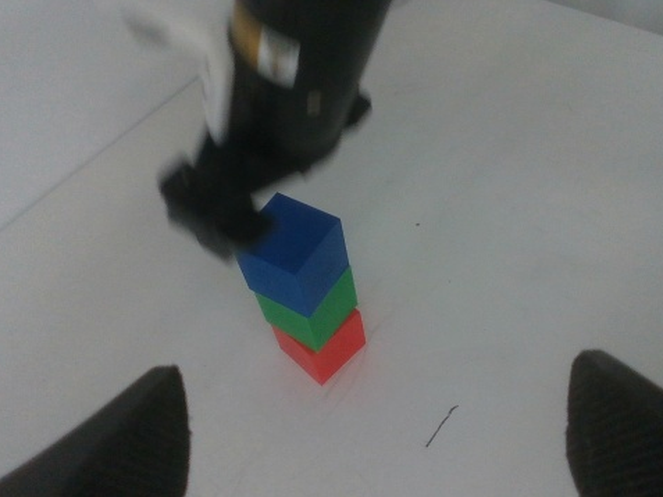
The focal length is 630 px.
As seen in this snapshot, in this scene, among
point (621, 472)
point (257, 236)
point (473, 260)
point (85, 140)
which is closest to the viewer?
point (621, 472)

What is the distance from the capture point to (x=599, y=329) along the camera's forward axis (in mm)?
487

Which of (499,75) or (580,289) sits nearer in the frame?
(580,289)

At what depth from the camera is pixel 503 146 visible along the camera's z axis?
0.639m

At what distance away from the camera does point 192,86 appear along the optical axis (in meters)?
0.771

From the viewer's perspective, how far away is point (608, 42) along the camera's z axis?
2.329ft

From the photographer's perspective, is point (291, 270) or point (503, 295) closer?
point (291, 270)

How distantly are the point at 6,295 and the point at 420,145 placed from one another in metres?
0.437

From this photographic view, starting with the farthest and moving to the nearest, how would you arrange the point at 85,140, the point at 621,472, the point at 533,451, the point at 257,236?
the point at 85,140, the point at 533,451, the point at 257,236, the point at 621,472

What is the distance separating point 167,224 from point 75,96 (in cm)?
15.8

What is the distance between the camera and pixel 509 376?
476mm

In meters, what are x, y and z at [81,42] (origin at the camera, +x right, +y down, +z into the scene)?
(-0.244, -0.202, 0.631)

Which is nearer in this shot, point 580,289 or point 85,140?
point 580,289

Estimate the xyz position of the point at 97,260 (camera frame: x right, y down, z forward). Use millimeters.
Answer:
(-228, 12, 629)

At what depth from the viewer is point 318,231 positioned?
0.378 meters

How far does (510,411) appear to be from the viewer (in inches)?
18.05

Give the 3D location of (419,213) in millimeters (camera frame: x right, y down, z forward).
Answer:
(85, -34, 605)

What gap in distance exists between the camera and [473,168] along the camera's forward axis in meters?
0.628

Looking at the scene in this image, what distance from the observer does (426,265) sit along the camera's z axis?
1.843ft

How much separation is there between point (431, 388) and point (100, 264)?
346mm

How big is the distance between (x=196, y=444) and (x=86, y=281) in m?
0.218

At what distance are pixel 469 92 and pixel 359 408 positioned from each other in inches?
15.69

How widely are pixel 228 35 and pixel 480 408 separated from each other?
32.9 cm
